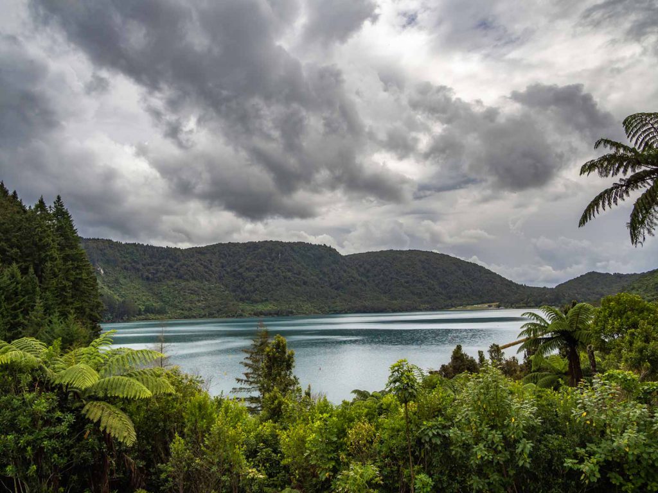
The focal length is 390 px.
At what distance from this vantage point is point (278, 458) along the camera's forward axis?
643 cm

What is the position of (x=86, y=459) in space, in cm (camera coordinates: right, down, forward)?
(-321, 283, 516)

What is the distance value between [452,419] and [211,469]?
322 cm

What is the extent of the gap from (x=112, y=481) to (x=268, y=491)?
2315 millimetres

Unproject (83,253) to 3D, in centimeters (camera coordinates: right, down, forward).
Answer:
(-2655, 80, 4209)

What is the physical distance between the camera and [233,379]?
1452 inches

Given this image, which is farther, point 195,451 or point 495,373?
point 195,451

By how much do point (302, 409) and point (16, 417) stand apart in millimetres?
5775

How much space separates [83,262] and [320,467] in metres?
44.2

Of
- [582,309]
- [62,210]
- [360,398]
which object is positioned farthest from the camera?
[62,210]

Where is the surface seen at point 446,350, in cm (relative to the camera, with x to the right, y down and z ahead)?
(1651, 1461, 5488)

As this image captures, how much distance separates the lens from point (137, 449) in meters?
6.07

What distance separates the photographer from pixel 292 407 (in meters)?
8.77

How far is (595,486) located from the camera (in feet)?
13.8

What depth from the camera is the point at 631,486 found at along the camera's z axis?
375 centimetres

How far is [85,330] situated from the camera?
99.0ft

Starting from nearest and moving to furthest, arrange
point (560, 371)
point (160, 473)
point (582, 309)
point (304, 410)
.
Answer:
1. point (160, 473)
2. point (304, 410)
3. point (582, 309)
4. point (560, 371)

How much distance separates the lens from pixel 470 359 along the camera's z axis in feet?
96.6

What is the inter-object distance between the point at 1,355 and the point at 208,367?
4280 centimetres

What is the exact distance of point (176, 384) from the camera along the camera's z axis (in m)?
7.72

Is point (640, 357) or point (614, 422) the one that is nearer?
point (614, 422)

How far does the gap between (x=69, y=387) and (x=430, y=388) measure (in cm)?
539

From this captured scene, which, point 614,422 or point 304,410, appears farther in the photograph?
point 304,410
